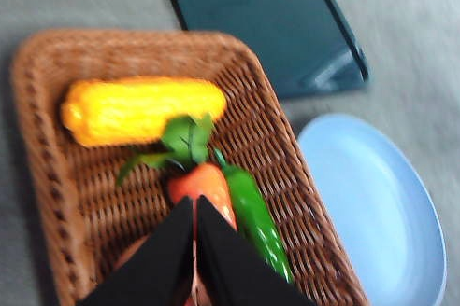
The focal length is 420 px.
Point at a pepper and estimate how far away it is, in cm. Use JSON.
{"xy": [253, 218], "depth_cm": 30.6}
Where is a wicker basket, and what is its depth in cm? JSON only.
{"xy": [93, 218], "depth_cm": 28.2}
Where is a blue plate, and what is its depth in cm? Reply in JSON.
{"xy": [373, 193], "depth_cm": 45.7}
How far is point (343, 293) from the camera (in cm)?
30.0
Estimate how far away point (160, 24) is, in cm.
41.0
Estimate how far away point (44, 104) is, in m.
0.242
